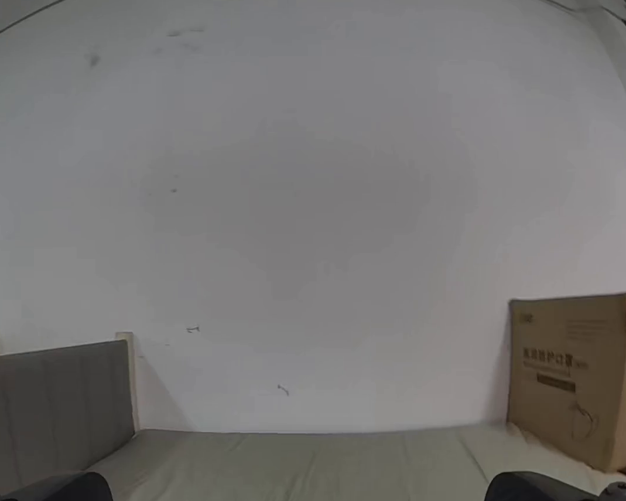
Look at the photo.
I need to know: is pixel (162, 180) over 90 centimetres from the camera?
Yes.

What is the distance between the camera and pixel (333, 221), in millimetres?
Roughly 1248 millimetres.

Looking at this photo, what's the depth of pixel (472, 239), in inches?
Roughly 49.4 inches.

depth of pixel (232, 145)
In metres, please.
Roughly 1.300 metres.

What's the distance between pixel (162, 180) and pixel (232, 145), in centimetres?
Roughly 31.6 centimetres.

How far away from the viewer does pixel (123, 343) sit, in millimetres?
Roughly 1061 millimetres.

